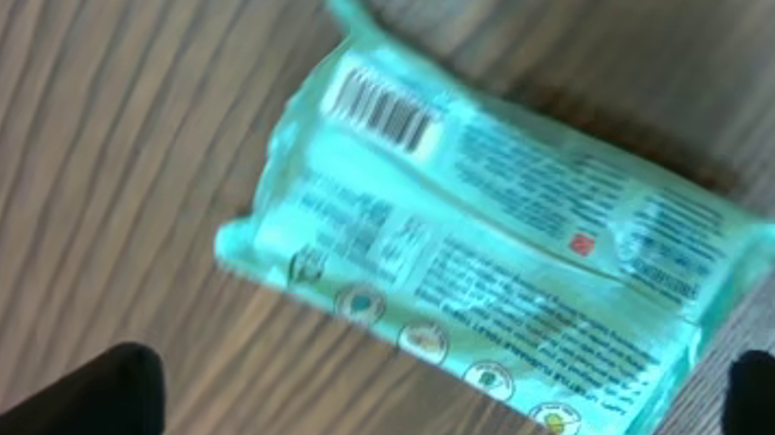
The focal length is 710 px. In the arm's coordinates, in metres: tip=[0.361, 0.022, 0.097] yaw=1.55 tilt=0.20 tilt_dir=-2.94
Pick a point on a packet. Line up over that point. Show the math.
Packet: pixel (534, 259)
Going straight down, the gripper lands at: (466, 190)
Gap right in the image: about 0.017 m
Gap up in the image: about -0.016 m
Image right, in the arm's axes = (cos(yaw), sin(yaw)) = (cos(1.55), sin(1.55)) = (0.021, 1.000)
Image up, in the arm's axes = (-sin(yaw), cos(yaw)) = (-1.000, 0.021)
Move = gap right * image right + gap up * image up = 0.017 * (0.021, 1.000) + (-0.016) * (-1.000, 0.021) = (0.016, 0.017) m
Goal = tip + move = (0.361, 0.022) + (0.016, 0.017) = (0.377, 0.039) m
Length of the move = sqrt(0.016^2 + 0.017^2) = 0.023 m
Lined up before moving (within 0.02 m)? 0.023 >= 0.02, so no
